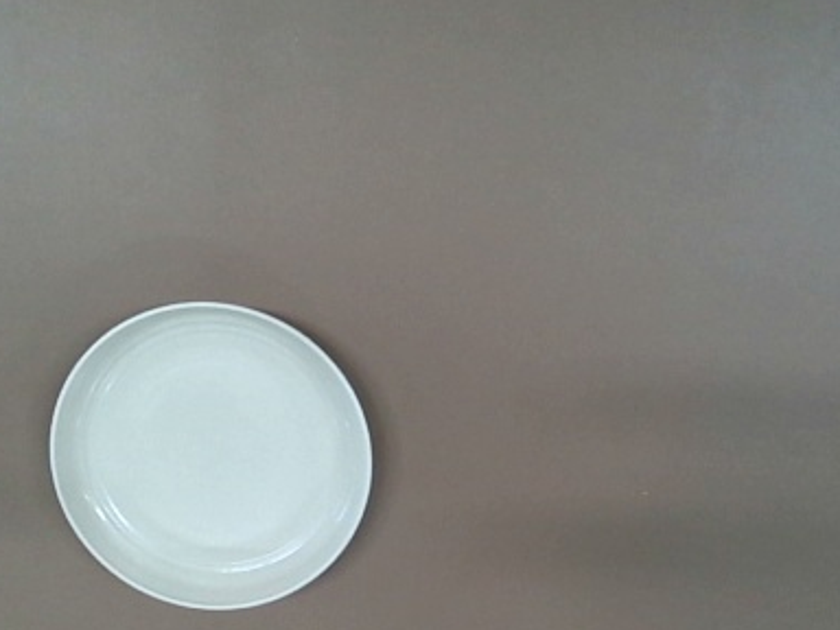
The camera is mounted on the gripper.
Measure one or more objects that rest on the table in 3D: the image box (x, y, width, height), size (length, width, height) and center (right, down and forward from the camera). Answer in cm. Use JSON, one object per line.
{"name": "white plate", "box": [50, 302, 322, 308], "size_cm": [19.5, 19.5, 1.9], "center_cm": [-13.0, 9.1, 52.2]}

